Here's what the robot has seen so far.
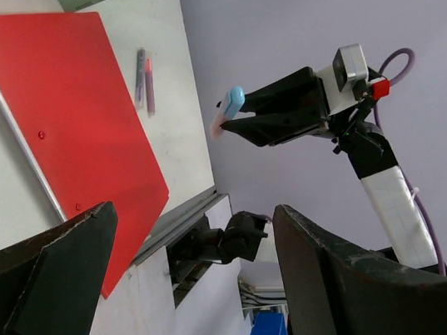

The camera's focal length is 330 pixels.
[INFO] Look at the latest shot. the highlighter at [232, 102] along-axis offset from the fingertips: 21.1 centimetres
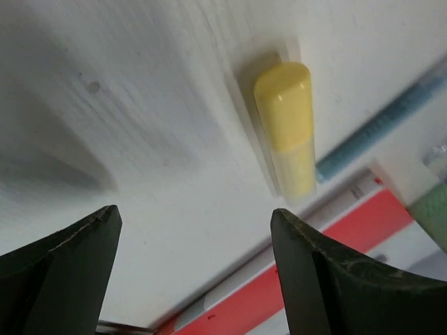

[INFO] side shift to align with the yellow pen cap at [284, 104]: Right by 3.7 centimetres
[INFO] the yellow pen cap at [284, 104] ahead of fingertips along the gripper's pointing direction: 2.2 centimetres
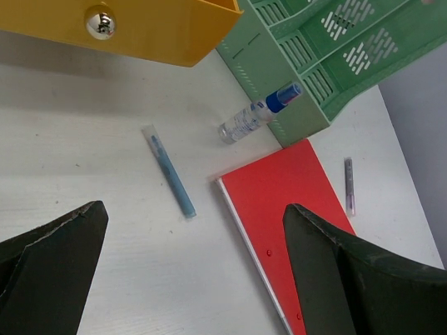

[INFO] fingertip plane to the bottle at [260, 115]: 22.5 centimetres
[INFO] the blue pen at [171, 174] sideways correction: Left by 3.4 centimetres
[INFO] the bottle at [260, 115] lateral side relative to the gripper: Right
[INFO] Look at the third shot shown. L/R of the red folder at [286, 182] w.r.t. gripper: Right
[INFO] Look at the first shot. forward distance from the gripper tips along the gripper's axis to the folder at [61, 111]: 20.0 centimetres
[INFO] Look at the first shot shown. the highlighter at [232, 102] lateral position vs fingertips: Right by 3.4 centimetres
